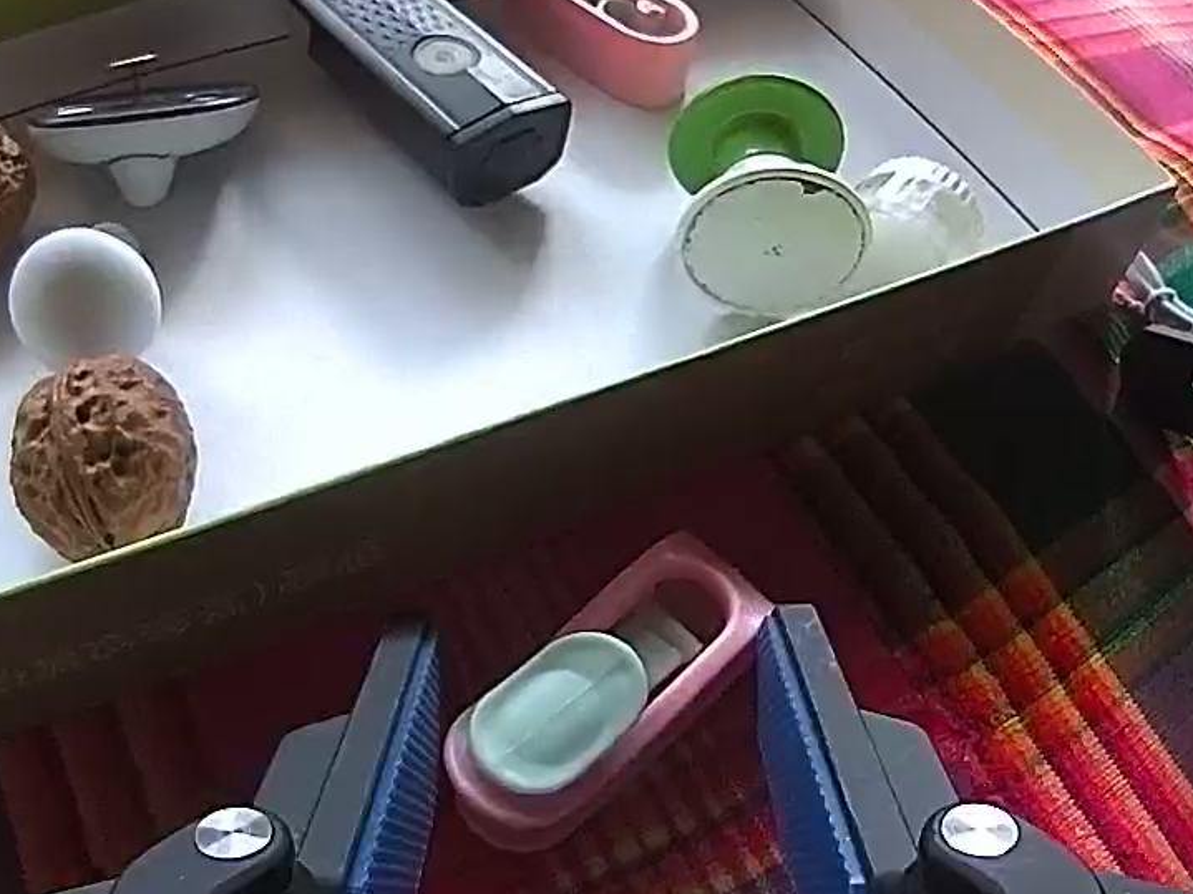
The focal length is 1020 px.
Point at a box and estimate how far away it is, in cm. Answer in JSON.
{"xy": [410, 382], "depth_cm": 16.6}
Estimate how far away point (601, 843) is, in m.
0.123
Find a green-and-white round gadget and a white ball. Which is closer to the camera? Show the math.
Green-and-white round gadget: at (769, 241), depth ≈ 16.9 cm
White ball: at (78, 286), depth ≈ 14.4 cm
Depths: 14.4 < 16.9
Answer: white ball
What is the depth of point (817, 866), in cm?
8.3
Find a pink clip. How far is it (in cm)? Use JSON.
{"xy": [621, 30], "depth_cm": 20.8}
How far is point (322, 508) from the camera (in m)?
0.114
